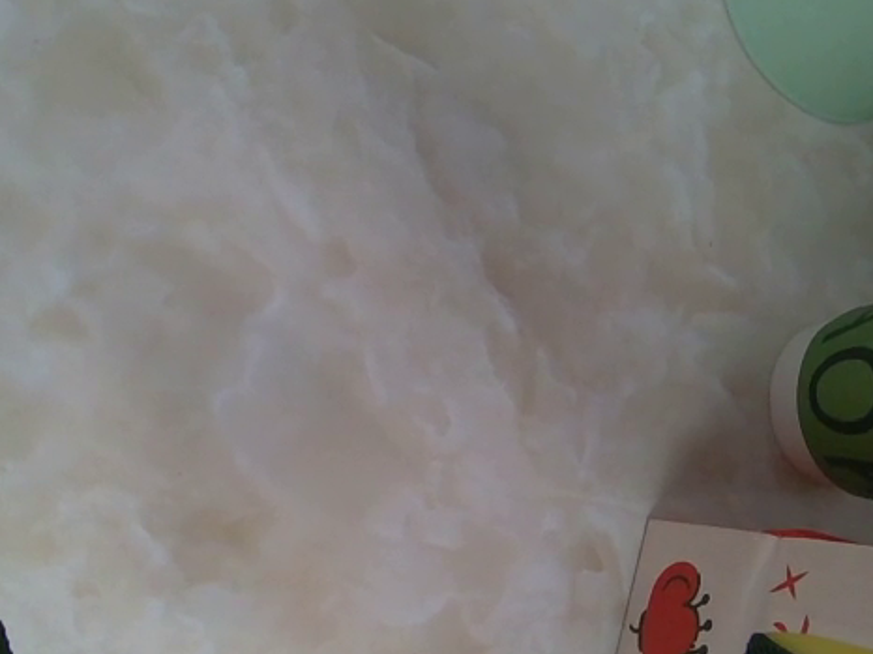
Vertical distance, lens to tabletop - 204 millimeters
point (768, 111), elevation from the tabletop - 0 millimeters
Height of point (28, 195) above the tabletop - 0 millimeters
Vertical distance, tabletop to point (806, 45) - 19 millimeters
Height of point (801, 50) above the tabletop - 17 millimeters
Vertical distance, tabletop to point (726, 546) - 38 millimeters
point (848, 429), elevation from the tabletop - 32 millimeters
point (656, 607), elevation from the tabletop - 16 millimeters
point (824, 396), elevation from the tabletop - 25 millimeters
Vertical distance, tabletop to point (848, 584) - 78 millimeters
